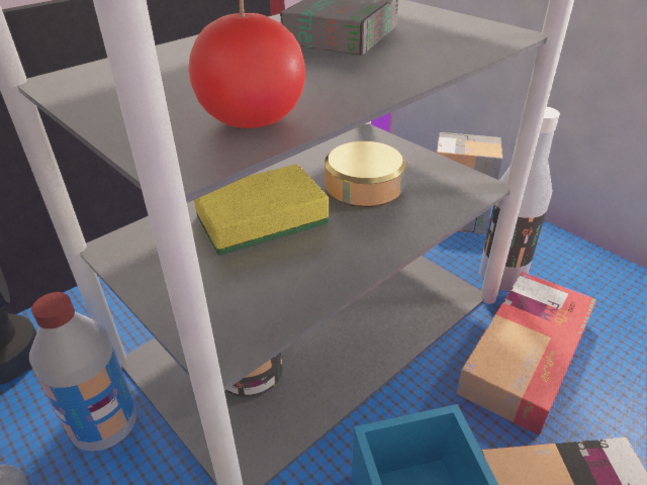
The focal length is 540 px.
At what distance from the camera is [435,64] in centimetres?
42.5

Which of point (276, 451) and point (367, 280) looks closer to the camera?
point (367, 280)

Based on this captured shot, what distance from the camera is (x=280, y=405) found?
55.0 cm

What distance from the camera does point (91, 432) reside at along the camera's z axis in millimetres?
500

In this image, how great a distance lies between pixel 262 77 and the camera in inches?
11.70

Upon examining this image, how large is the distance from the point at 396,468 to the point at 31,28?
829 millimetres

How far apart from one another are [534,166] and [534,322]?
172 mm

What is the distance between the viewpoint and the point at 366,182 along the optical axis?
0.53 meters

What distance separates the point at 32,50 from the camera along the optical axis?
85.5 centimetres

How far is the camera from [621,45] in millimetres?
658

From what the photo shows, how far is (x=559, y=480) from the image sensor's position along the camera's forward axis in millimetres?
454

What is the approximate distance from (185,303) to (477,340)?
41.9 cm

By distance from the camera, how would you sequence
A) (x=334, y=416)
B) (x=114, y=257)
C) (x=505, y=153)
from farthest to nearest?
(x=505, y=153)
(x=334, y=416)
(x=114, y=257)

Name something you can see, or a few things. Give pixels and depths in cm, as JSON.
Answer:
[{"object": "box", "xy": [341, 23], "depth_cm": 43.4}, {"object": "bottle", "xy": [81, 374], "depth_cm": 45.6}, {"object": "can", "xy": [364, 174], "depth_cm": 53.4}]

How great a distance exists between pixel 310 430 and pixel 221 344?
0.17 metres

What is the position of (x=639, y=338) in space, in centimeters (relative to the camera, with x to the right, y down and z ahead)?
(36.6, 11.2, 62.3)

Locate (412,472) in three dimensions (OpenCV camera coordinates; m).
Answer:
(0.082, 0.212, 0.495)

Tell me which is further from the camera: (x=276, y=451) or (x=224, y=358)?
(x=276, y=451)
